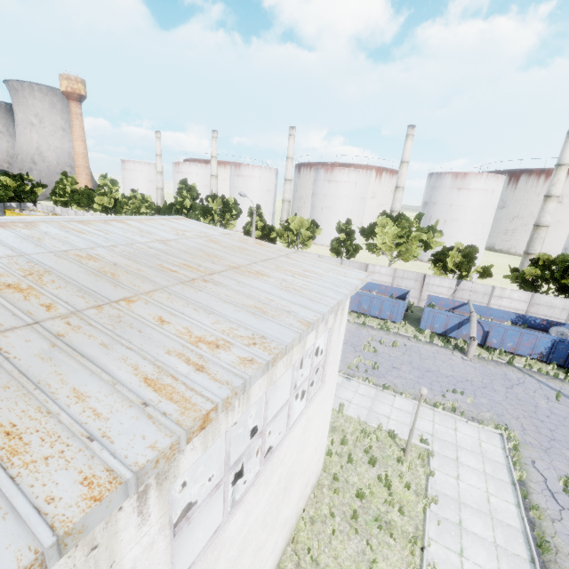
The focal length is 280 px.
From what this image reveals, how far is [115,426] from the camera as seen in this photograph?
251 centimetres

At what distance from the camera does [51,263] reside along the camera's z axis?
5.48m

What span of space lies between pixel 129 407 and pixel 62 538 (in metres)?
1.04

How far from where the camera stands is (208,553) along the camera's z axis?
14.4 feet

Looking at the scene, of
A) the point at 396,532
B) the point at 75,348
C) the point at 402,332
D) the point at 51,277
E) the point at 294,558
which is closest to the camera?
the point at 75,348

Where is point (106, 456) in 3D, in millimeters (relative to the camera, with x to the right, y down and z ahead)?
(-1412, 1363, 2254)

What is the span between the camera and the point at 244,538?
18.2 ft

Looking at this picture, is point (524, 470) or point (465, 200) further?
point (465, 200)

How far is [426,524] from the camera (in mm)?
9594

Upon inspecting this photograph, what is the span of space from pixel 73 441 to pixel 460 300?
3059cm

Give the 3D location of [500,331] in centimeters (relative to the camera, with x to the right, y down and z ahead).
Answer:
(1686, 364, 2216)

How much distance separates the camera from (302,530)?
30.2ft

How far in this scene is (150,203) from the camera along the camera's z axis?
2307 inches

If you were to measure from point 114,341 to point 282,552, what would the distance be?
29.2 feet

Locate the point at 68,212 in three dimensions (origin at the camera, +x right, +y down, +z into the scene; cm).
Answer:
(-4651, -1557, 6112)

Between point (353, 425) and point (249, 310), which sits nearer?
point (249, 310)

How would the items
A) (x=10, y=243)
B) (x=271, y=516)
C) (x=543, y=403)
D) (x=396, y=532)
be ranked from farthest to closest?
(x=543, y=403) → (x=396, y=532) → (x=271, y=516) → (x=10, y=243)

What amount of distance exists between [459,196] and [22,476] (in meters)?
62.6

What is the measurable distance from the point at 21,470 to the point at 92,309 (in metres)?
2.55

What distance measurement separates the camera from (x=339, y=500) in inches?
404

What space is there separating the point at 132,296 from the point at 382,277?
31.0 meters

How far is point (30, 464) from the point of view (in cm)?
210

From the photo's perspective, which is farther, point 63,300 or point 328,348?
point 328,348
